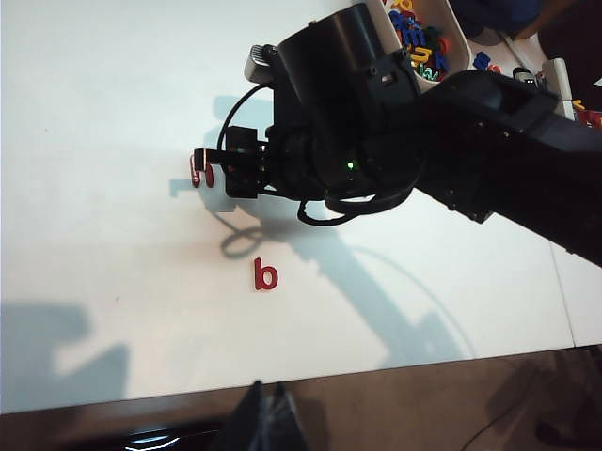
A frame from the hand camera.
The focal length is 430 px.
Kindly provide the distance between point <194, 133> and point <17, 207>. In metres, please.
0.17 m.
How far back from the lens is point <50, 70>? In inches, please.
16 in.
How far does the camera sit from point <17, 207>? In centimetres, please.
36 cm.
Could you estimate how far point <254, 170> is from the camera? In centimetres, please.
35 cm.
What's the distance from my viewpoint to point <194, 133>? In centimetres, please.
44 cm.
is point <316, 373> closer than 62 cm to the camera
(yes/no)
Yes.
